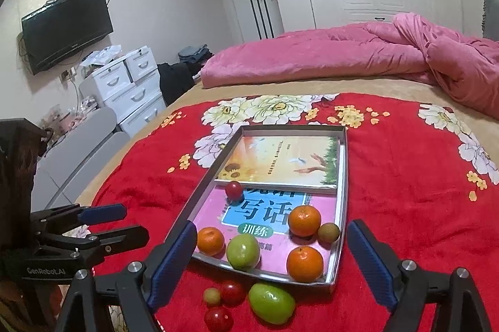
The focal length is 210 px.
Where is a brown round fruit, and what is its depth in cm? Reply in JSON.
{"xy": [328, 233], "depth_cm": 23.8}
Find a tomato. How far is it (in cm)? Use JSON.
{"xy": [219, 321], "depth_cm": 18.0}
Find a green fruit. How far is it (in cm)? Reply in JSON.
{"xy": [272, 304], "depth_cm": 17.9}
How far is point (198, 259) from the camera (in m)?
0.226
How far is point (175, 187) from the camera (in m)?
0.378
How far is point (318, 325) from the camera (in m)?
0.170
